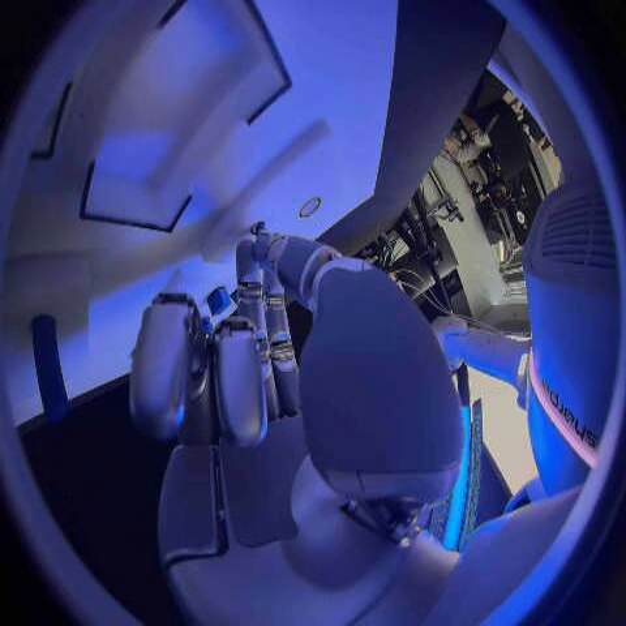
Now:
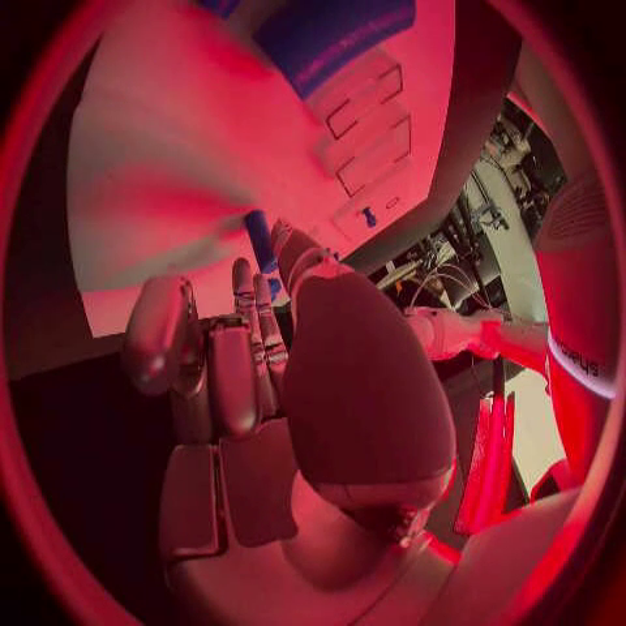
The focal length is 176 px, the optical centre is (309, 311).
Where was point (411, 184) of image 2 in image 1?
[342, 174]
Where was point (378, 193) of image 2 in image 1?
[275, 196]
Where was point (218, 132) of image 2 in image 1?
out of view
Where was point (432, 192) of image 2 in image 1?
[379, 190]
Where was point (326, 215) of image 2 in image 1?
[183, 254]
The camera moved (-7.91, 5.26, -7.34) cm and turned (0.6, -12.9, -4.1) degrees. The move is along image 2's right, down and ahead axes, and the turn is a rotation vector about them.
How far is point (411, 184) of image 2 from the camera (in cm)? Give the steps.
Same point in image 1: (342, 174)
Lens distortion: too large to triangulate
Depth by eye ~ 20.2 cm
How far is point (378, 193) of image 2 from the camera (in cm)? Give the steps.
Same point in image 1: (275, 196)
Lens distortion: too large to triangulate
Depth by eye ~ 18.8 cm
